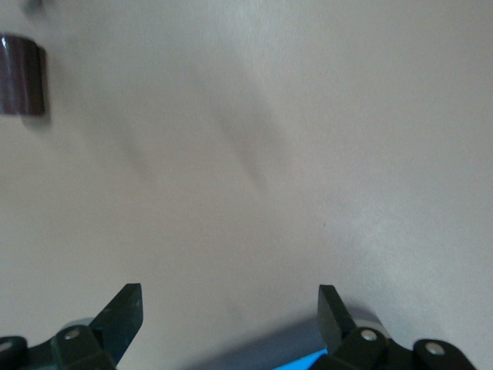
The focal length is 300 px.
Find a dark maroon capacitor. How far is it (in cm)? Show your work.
Location: (21, 86)
Edge pixels: (22, 37), (22, 115)
Span in pixels = 115 - 37 = 78 px
Actual span ~ 6.1 cm
Depth = focal length * actual span / span in pixels = 300 * 6.1 / 78 = 23.5 cm
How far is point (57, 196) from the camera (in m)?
0.278
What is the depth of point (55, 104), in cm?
25.9
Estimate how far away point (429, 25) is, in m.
0.218
